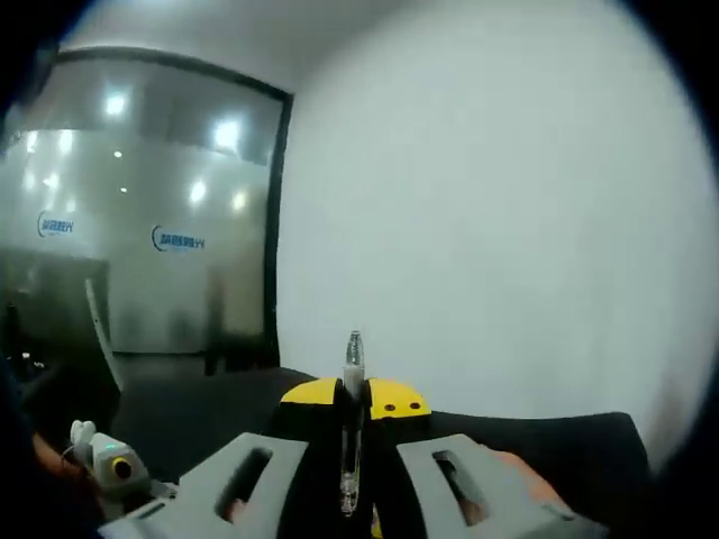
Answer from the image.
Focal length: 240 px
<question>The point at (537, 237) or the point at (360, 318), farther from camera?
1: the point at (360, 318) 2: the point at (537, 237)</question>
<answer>1</answer>
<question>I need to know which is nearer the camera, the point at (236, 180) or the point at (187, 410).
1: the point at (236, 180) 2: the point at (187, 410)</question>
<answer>2</answer>
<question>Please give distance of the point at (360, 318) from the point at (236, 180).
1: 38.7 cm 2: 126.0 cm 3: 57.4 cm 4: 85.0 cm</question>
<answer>4</answer>
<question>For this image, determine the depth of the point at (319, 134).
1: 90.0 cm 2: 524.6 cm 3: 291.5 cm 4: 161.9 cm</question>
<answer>1</answer>
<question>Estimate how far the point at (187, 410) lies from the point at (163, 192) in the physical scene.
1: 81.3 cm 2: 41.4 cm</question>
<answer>1</answer>
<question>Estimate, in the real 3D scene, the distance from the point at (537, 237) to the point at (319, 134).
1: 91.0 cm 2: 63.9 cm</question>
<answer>1</answer>
